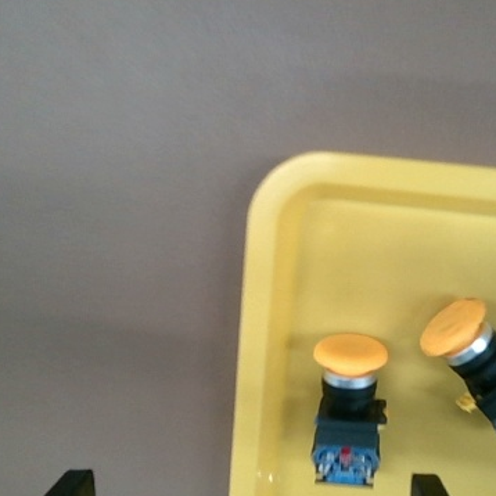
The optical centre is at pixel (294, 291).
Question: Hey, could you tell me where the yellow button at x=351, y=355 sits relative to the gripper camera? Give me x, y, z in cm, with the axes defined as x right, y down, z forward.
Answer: [2.9, 3.2, 27.2]

